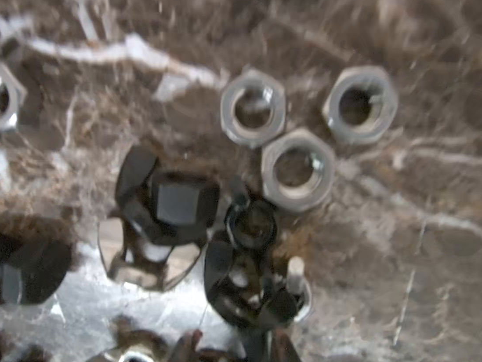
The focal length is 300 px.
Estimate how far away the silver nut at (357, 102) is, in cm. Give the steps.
Physical size ≈ 2.1 cm
Edges: (332, 89), (392, 122)
Size in pixels = √((392 − 332)² + (122 − 89)²) = 68 px
Distance = focal length × physical size ÷ size in pixels = 300 × 2.1 ÷ 68 = 9.3 cm
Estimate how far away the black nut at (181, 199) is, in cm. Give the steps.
Physical size ≈ 2.1 cm
Edges: (152, 198), (218, 201)
Size in pixels = √((218 − 152)² + (201 − 198)²) = 66 px
Distance = focal length × physical size ÷ size in pixels = 300 × 2.1 ÷ 66 = 9.5 cm
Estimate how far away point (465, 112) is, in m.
0.099
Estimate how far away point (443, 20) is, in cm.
9.4
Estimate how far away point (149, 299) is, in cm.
12.2
